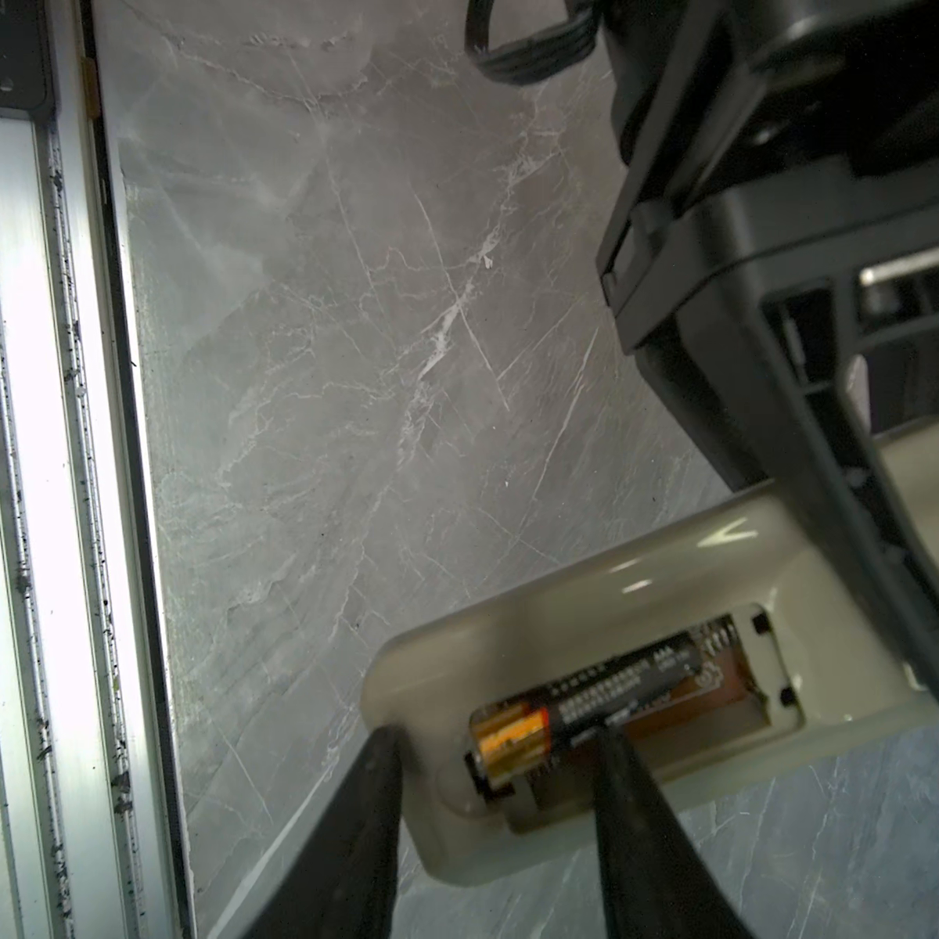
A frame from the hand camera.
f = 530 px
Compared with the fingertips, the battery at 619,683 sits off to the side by two centimetres right.
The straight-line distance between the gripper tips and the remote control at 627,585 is four centimetres.
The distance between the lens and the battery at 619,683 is ten centimetres.
